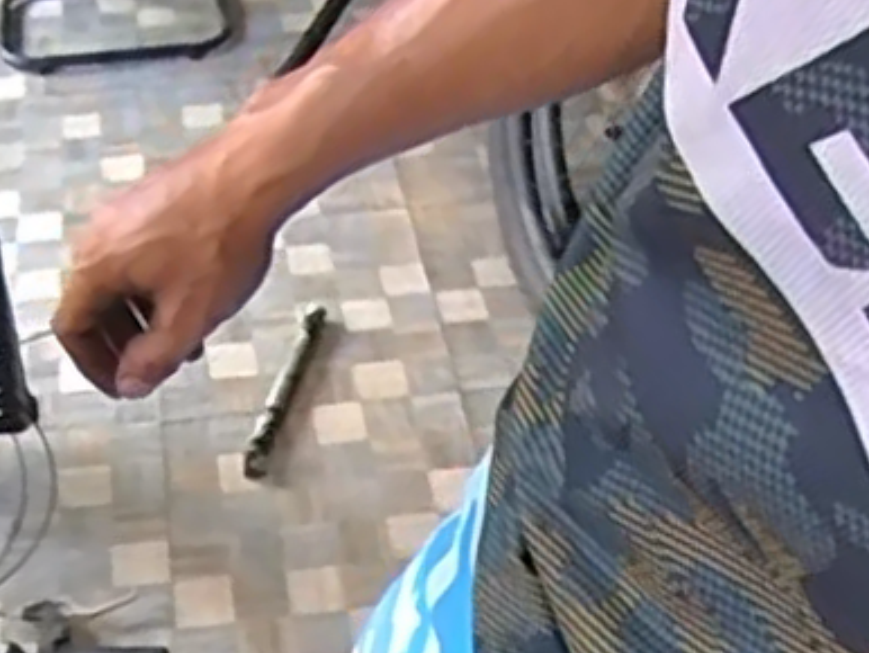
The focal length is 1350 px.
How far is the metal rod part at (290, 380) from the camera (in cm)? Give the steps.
Opposite edges: (322, 303), (247, 479)
Real span ≈ 25.2 cm
Span in pixels = √((322 − 247)² + (479 − 303)²) = 191 px
Depth = focal length × real span / span in pixels = 1350 × 25.2 / 191 = 178.1 cm
